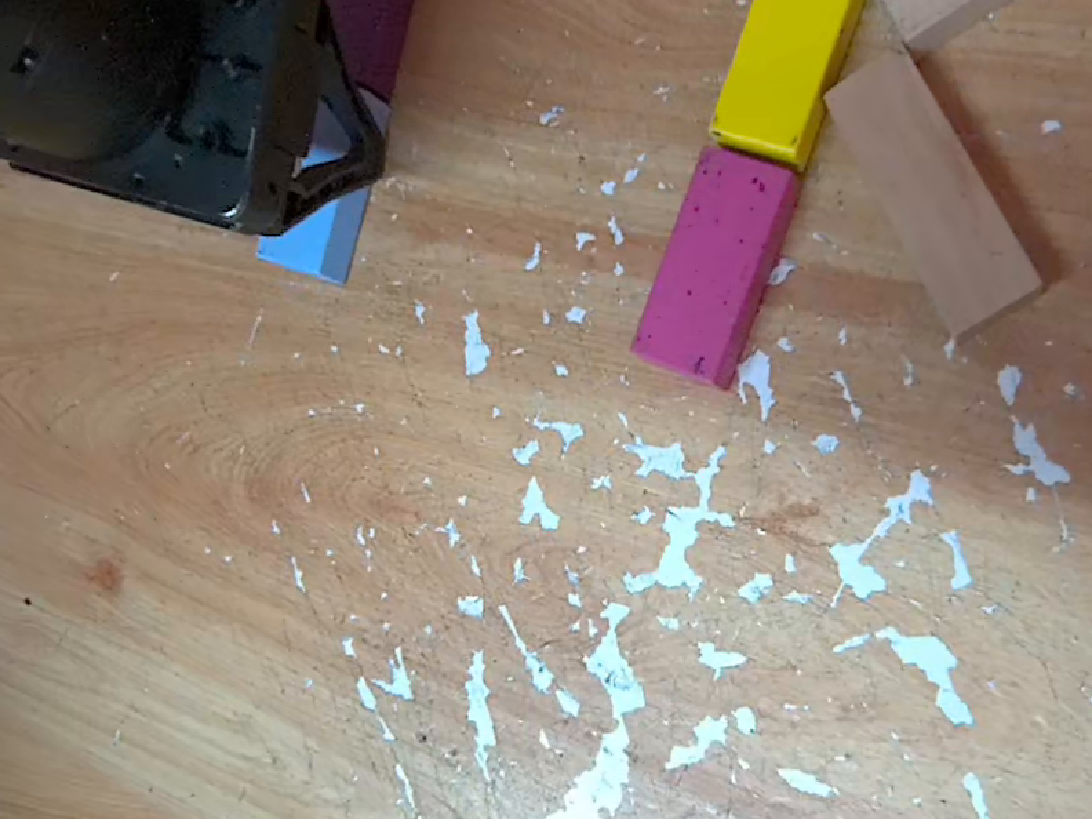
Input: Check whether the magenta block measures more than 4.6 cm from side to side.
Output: no
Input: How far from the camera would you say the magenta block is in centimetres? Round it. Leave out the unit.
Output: 27
